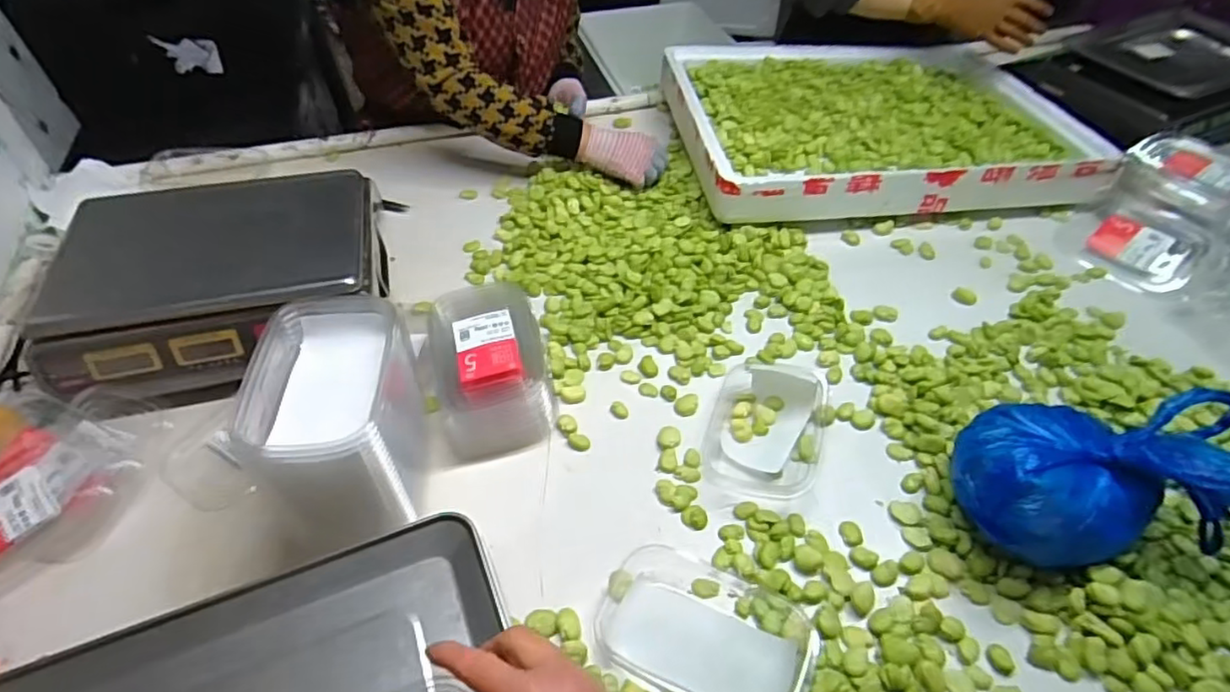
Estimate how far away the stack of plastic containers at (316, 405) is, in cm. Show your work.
Endpoints: (344, 296), (344, 545)
Actual span ≈ 22.2 cm
Span in the image = 545 − 296 = 249 px
Focal length ≈ 650 px
Distance from the camera = focal length × actual span / span in the image = 650 × 22.2 / 249 = 58.0 cm
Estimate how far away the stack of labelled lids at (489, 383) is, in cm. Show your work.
Endpoints: (475, 285), (505, 453)
Actual span ≈ 18.2 cm
Span in the image = √((505 − 475)² + (453 − 285)²) = 171 px
Distance from the camera = focal length × actual span / span in the image = 650 × 18.2 / 171 = 69.2 cm
